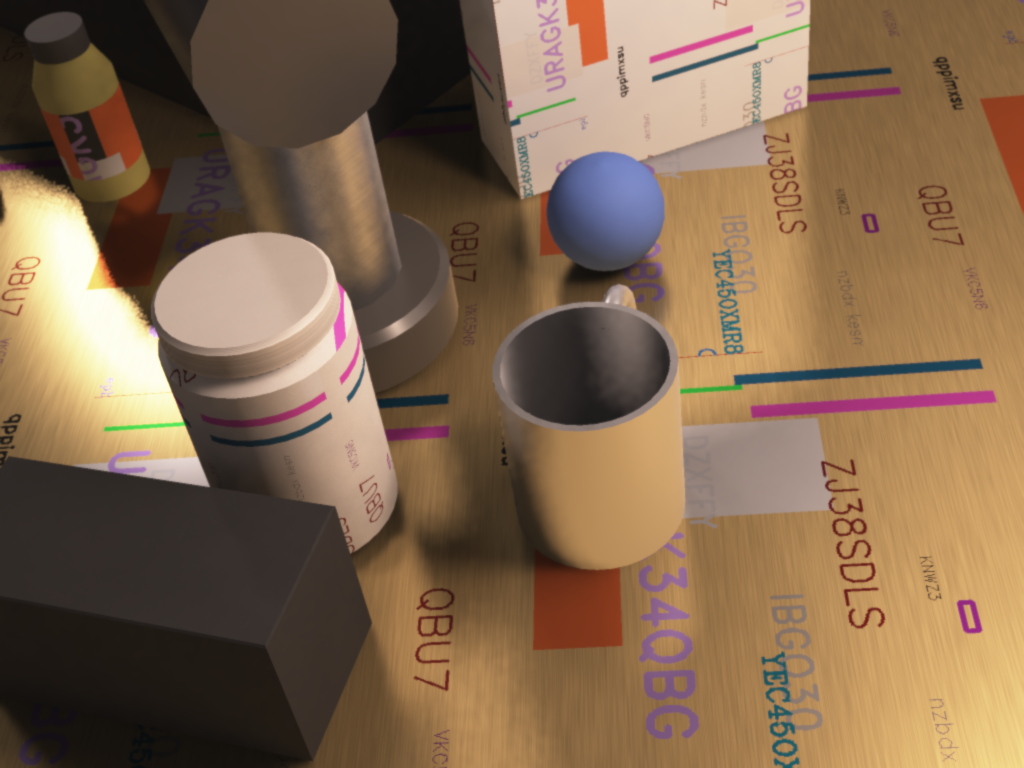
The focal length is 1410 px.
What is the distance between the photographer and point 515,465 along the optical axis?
1.776 feet

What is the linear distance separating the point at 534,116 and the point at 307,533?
29.4 cm

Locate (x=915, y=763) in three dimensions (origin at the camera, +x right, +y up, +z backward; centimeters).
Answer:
(13.9, -13.0, -48.3)

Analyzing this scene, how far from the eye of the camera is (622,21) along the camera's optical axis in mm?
688

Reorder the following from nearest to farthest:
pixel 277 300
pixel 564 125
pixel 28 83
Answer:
pixel 277 300
pixel 564 125
pixel 28 83

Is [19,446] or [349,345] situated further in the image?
[19,446]

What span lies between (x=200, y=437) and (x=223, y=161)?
0.31 metres

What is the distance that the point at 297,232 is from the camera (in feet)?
1.97

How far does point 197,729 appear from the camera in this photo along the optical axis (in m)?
0.52

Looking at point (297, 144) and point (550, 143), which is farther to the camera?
point (550, 143)

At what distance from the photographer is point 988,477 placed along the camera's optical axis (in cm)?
56.9

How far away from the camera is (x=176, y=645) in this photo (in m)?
0.48

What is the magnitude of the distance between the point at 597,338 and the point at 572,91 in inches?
7.56

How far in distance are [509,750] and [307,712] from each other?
0.07 metres

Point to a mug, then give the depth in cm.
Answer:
(600, 468), 51.7 cm

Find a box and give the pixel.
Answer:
(176, 605)

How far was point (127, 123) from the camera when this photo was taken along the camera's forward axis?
30.16 inches

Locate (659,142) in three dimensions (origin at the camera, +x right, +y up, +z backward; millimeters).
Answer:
(78, 128, -745)

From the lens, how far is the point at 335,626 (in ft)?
1.69
